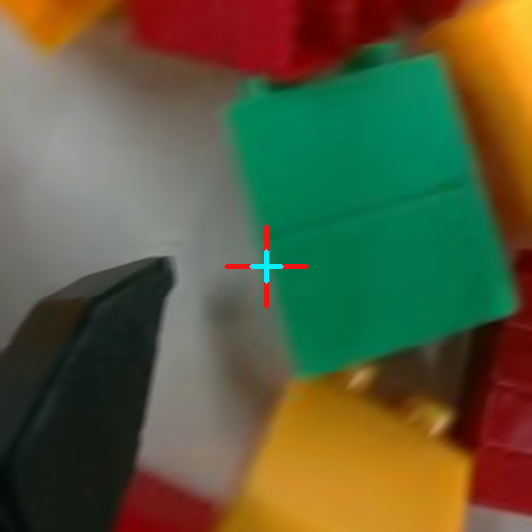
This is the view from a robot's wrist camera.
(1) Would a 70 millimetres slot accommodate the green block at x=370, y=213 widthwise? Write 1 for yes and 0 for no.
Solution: 1
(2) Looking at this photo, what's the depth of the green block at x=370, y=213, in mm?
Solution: 91 millimetres
